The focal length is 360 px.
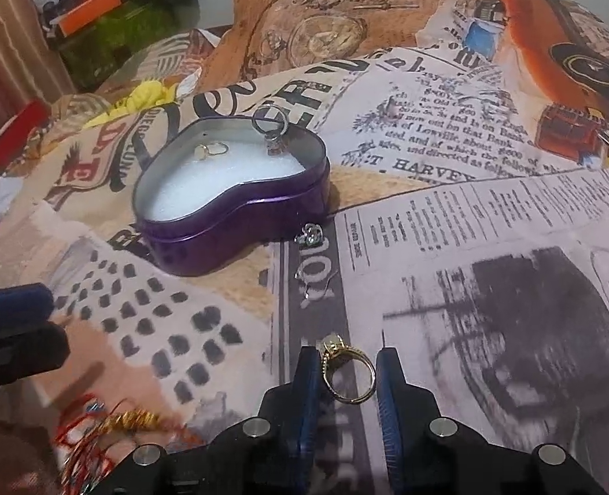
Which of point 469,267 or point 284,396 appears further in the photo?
point 469,267

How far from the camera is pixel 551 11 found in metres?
0.431

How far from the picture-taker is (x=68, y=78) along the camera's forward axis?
139.6 cm

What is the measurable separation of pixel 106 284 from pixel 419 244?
0.162 m

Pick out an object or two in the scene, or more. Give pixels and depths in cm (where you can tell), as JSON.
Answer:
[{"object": "stone", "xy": [346, 370], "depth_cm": 12.5}, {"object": "purple heart-shaped tin", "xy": [233, 219], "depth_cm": 16.1}, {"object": "silver ring", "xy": [270, 124]}, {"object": "small gold ring", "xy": [213, 150]}]

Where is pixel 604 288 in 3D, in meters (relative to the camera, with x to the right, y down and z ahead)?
(0.137, 0.016, 0.121)

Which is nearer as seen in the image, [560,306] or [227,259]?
[560,306]

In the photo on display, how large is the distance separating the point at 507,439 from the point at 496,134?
194 mm

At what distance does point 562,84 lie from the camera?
1.238 feet

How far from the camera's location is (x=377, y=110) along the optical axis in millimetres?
248

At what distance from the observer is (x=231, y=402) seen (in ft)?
0.383

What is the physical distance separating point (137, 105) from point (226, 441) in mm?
633

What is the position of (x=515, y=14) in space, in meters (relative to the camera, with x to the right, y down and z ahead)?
(0.373, -0.445, 0.474)

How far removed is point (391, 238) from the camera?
167 millimetres

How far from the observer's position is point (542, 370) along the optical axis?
10.7 centimetres

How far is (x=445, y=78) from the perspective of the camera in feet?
0.846

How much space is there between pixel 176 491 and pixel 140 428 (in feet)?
0.183

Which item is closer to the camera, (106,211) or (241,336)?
(241,336)
